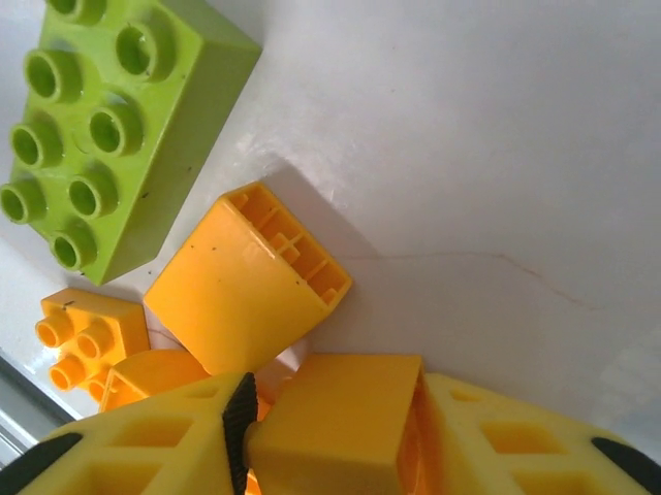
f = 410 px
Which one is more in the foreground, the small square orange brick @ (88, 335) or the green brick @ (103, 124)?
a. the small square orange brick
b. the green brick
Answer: b
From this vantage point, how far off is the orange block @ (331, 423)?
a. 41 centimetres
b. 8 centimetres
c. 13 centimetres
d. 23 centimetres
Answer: b
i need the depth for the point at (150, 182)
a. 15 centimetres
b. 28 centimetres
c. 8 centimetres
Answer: c
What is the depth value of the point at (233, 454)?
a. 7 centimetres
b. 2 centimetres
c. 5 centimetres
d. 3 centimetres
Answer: a
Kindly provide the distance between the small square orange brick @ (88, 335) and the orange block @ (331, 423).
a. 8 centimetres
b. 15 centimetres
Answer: a
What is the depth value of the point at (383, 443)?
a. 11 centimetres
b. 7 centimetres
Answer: b
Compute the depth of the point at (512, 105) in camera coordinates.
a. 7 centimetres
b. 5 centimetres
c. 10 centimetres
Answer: a
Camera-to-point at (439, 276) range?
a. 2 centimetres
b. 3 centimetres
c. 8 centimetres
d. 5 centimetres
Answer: c
